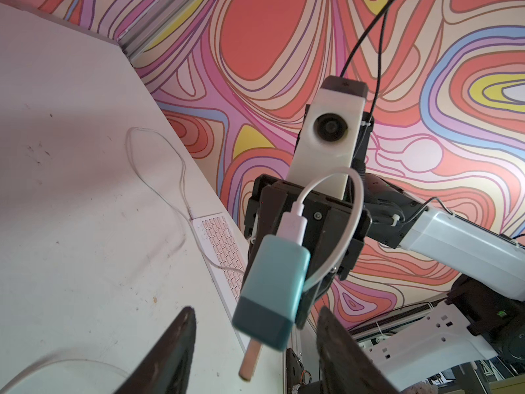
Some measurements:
Question: How far sideways, vertically and forward or back is the white USB plug located at (293, 223) from the tool tip? A rough figure will do.
Answer: 2 centimeters to the right, 1 centimeter up and 5 centimeters forward in the hand's frame.

